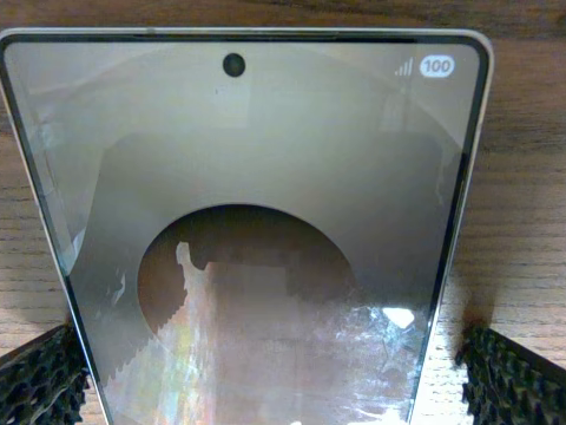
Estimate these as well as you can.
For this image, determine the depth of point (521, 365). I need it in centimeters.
Roughly 7.3 cm.
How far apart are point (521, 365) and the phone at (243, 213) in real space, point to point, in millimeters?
Roughly 62 mm.
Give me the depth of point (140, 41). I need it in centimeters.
Roughly 6.2 cm.
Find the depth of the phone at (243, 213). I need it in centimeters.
Roughly 7.5 cm.
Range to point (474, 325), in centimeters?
Roughly 9.0 cm.
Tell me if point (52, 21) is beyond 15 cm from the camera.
No.
